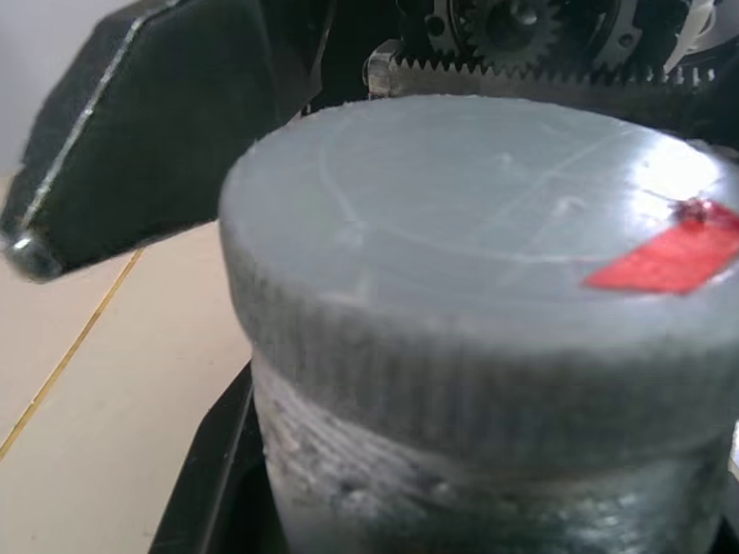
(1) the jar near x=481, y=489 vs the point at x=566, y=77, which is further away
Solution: point at x=566, y=77
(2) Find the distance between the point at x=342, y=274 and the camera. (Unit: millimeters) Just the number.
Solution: 50
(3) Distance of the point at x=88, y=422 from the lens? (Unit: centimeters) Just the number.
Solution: 29.0
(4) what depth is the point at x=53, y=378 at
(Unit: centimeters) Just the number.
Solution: 32.1
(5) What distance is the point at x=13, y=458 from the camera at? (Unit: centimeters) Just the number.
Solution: 27.1
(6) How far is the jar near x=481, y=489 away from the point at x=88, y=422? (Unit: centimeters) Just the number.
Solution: 30.0
